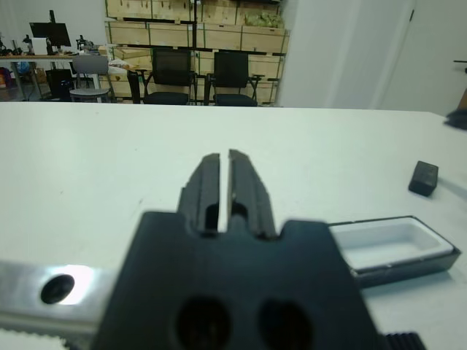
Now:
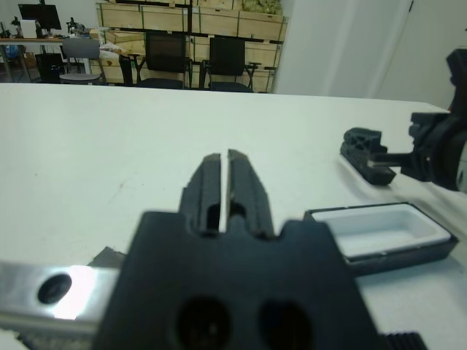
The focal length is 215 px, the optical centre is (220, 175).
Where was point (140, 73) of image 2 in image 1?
[147, 87]
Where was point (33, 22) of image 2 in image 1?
[44, 39]
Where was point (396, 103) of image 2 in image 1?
[399, 114]
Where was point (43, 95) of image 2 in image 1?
[59, 113]
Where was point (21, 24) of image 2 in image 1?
[32, 42]
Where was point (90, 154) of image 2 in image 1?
[109, 171]
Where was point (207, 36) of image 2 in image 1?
[211, 50]
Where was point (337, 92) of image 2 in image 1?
[340, 102]
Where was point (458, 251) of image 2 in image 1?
[460, 262]
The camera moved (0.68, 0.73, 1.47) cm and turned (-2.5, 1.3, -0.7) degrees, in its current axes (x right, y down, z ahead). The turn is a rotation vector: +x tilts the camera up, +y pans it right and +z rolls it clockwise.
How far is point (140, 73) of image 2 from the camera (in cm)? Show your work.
Match in image 1: (147, 87)
Lens distortion: small
Without the rotation = (147, 87) rotated by (2.5, -1.3, 0.7) degrees = (141, 74)
Shift in x = 141 − 140 = 1 px, too small to triangulate
Estimated depth ≈ 231.5 cm
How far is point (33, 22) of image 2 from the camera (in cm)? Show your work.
Match in image 1: (44, 39)
Lens distortion: too large to triangulate
Estimated depth ≈ 250.0 cm
